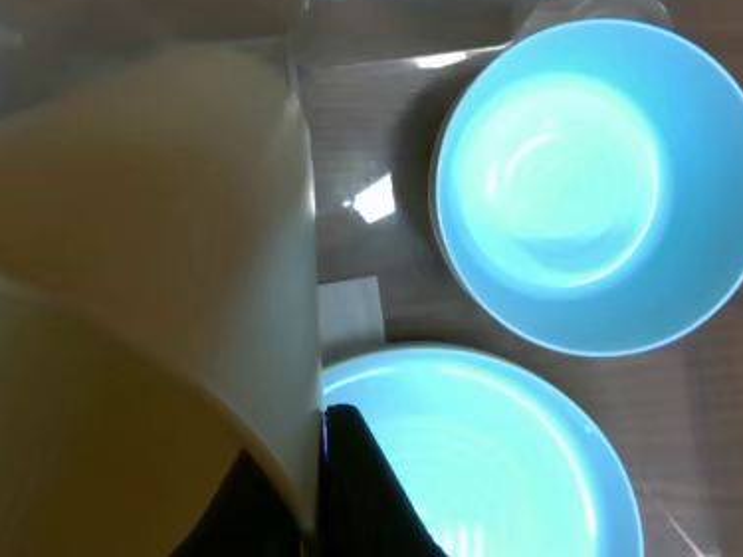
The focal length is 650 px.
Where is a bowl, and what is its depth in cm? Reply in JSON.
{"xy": [603, 183], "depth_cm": 26.3}
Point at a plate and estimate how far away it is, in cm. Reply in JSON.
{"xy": [514, 458], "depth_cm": 29.2}
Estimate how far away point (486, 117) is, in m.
0.265
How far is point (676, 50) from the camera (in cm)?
23.1
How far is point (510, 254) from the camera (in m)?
0.267
